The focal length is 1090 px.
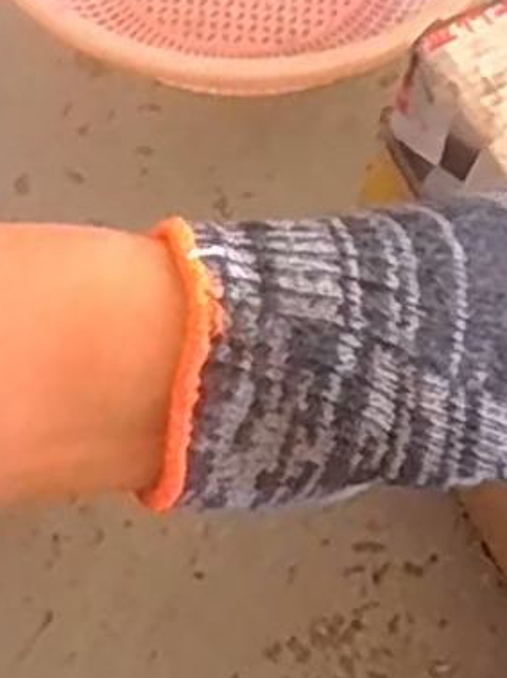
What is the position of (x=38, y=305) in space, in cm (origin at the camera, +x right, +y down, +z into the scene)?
(-3.9, -0.6, 19.5)

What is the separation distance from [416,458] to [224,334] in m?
0.041

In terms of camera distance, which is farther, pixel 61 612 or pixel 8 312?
pixel 61 612

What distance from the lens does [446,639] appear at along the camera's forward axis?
68.5cm

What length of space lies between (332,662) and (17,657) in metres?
0.189

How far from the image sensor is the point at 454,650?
68.2cm

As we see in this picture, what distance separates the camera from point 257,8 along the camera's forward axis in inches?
32.58

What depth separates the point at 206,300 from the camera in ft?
0.625

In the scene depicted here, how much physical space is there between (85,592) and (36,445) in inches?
19.86

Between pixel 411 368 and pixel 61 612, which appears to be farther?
pixel 61 612

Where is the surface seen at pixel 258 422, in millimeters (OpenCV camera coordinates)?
(1, 15, 201)

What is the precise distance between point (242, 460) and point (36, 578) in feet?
1.685

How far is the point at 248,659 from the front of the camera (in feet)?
2.228

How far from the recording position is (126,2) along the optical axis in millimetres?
816

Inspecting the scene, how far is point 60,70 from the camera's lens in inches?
31.37

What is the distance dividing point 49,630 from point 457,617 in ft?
0.813

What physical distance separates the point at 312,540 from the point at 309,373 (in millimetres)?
523

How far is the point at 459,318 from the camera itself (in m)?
0.195

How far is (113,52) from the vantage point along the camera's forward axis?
673mm

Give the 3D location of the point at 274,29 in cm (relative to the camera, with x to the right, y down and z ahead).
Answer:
(1.7, -23.7, 81.7)
